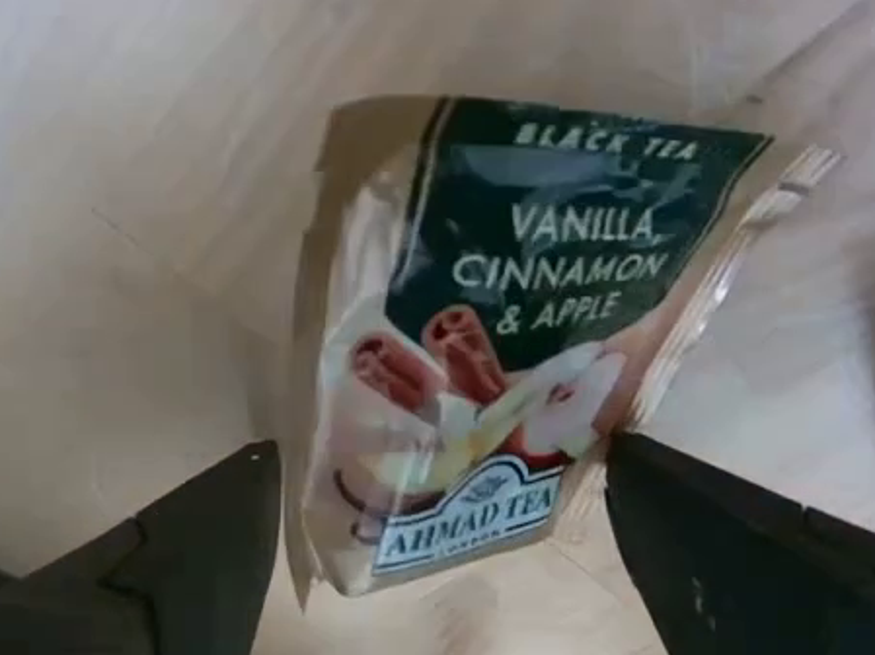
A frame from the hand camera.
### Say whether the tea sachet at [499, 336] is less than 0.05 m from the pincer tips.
Yes

